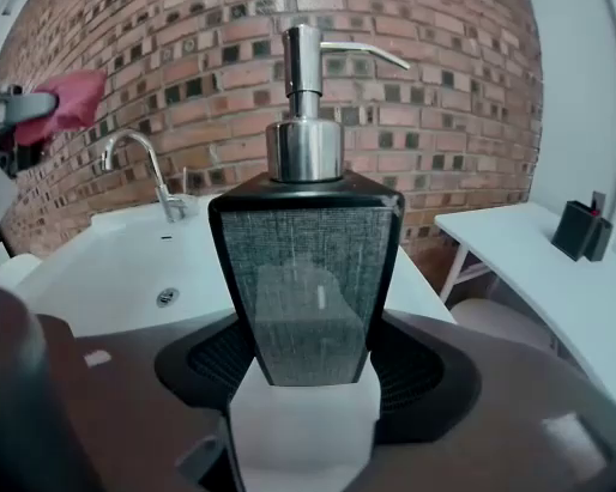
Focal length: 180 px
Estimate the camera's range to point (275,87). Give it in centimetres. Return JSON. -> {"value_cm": 31.8}
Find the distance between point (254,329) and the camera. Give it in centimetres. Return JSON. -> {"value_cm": 7.5}
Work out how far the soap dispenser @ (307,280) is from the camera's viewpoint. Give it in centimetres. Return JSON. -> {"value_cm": 6.0}
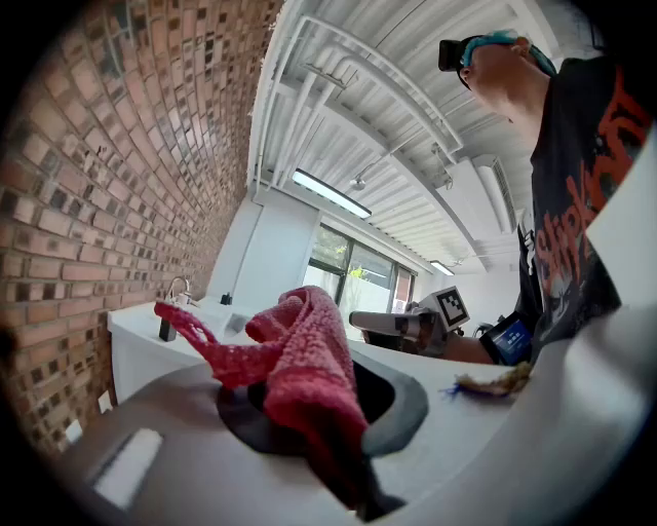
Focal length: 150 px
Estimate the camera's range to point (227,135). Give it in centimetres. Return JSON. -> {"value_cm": 85.9}
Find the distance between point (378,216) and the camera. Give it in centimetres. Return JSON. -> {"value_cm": 290.8}
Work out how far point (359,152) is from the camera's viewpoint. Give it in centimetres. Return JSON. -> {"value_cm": 167.7}
